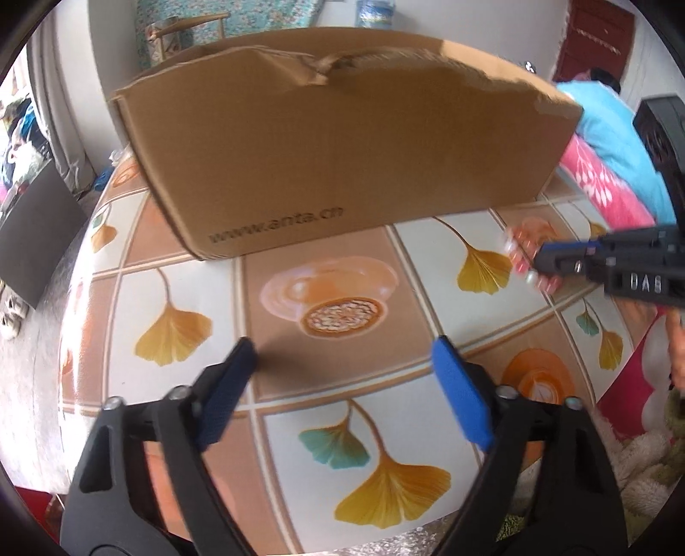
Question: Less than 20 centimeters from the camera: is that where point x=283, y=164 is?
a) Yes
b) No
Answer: a

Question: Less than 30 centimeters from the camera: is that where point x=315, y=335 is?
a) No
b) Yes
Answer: b

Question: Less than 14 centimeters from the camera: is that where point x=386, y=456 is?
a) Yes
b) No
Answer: a

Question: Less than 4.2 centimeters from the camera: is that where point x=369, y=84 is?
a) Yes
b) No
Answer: b

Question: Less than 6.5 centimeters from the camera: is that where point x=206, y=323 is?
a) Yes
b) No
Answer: b

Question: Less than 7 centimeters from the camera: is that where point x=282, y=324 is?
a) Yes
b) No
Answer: b

